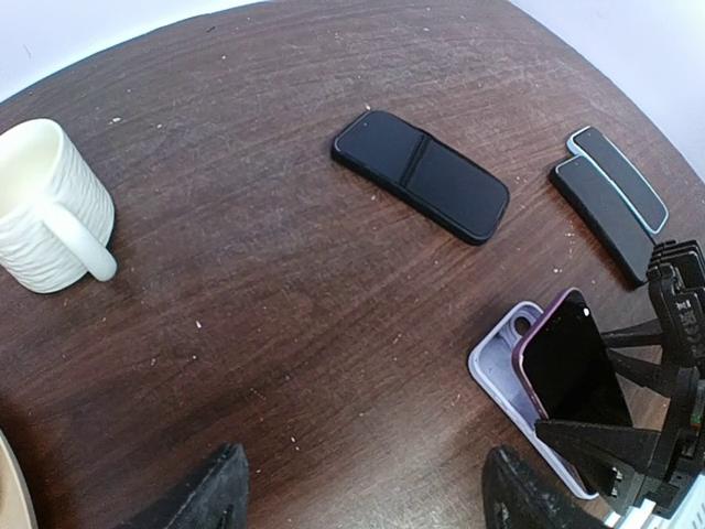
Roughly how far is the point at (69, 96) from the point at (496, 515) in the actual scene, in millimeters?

Roughly 502 millimeters

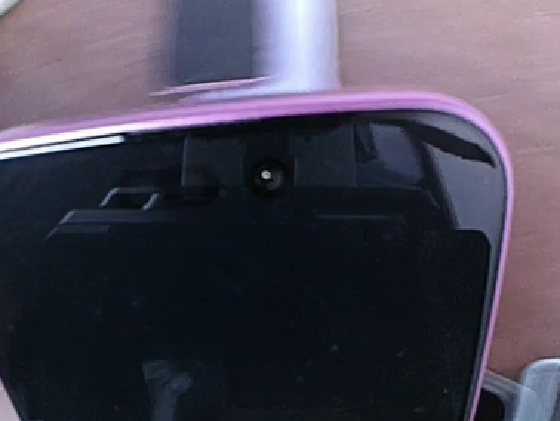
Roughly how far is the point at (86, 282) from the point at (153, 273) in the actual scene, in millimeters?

Roughly 9 millimeters

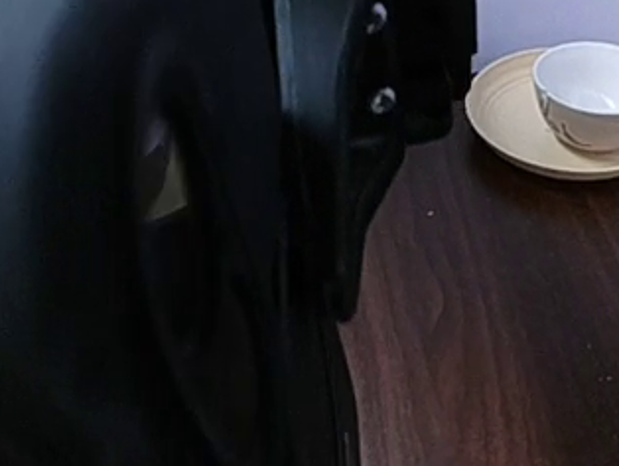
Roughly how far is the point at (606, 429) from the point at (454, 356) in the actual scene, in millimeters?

Roughly 113 millimeters

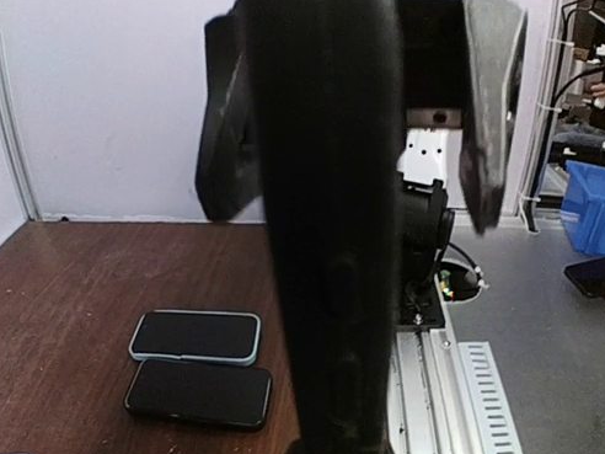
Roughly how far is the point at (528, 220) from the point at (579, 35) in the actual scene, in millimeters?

Roughly 346 millimeters

